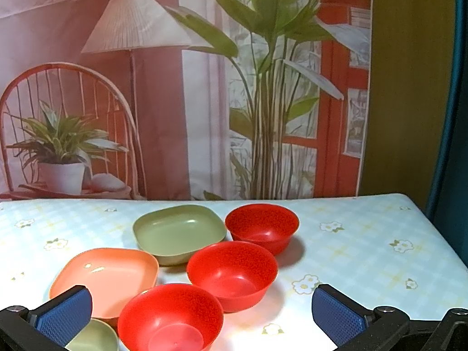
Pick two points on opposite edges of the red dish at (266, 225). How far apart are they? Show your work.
True span ≈ 10.9 cm
Edges: (229, 213), (292, 235)
Span in pixels = sqrt((292 - 229)^2 + (235 - 213)^2) = 67 px
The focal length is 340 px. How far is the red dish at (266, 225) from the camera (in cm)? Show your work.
Distance = focal length * true span / span in pixels = 340 * 10.9 / 67 = 55.3 cm
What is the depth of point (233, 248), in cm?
47.8
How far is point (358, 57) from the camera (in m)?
0.590
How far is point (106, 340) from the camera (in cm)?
36.5
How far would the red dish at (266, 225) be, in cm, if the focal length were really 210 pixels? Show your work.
Distance = focal length * true span / span in pixels = 210 * 10.9 / 67 = 34.2 cm
